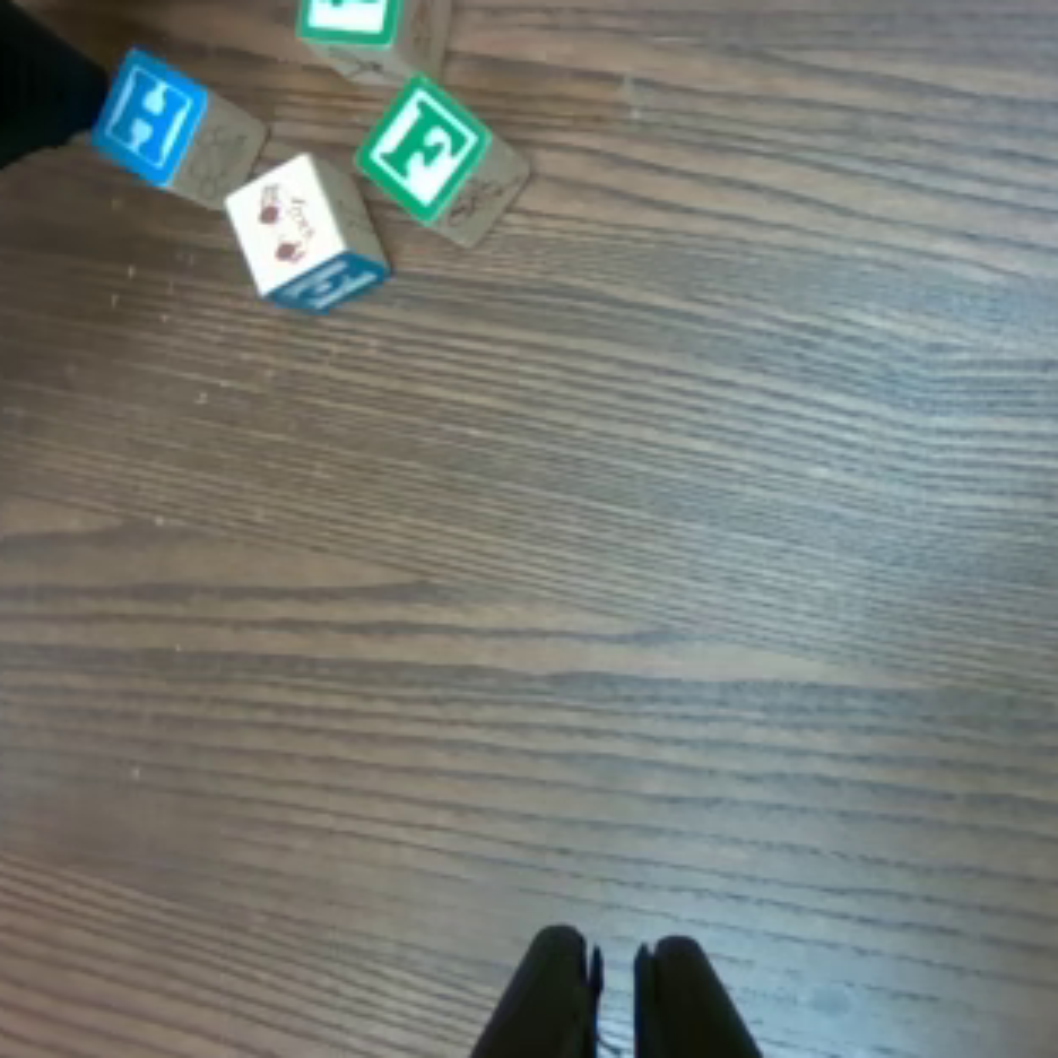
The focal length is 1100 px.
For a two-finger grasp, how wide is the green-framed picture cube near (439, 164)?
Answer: Approximately 1.1 inches
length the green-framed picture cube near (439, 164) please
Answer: Approximately 1.6 inches
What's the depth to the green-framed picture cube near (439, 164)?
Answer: Approximately 11.5 inches
